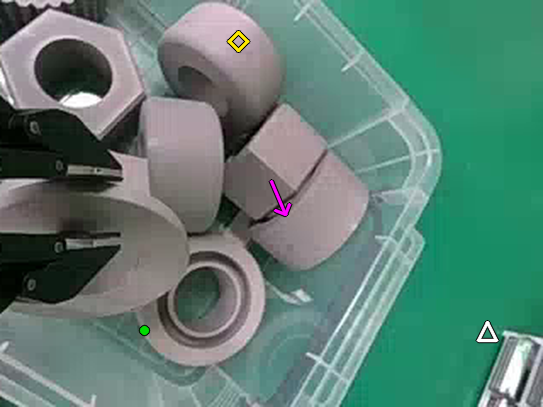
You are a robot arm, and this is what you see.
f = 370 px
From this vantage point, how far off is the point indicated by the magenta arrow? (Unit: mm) 275 mm
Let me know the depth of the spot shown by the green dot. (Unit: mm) 256 mm
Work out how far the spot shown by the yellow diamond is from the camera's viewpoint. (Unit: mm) 257 mm
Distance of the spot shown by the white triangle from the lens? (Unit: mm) 463 mm
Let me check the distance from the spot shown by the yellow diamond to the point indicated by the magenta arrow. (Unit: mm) 128 mm
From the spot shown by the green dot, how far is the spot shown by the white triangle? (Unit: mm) 425 mm
